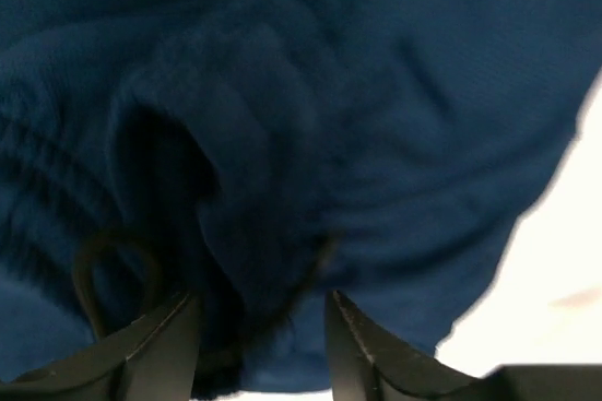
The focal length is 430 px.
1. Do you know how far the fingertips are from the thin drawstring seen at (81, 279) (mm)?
68 mm
